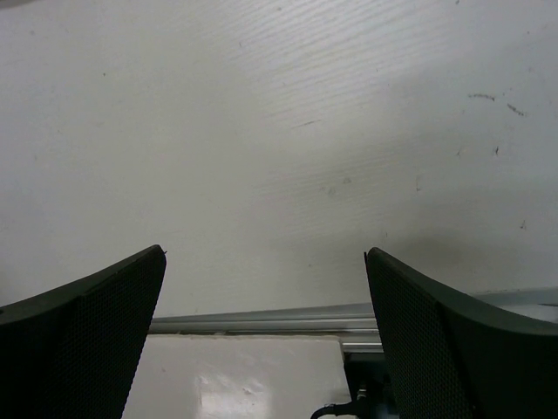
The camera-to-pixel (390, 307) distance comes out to 113 millimeters.
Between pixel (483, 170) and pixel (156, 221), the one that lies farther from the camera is pixel (156, 221).
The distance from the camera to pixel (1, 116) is 357 millimeters.
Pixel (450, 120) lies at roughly 223 millimeters from the camera.
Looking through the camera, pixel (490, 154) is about 222 millimeters away.
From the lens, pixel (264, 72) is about 253 millimeters away.
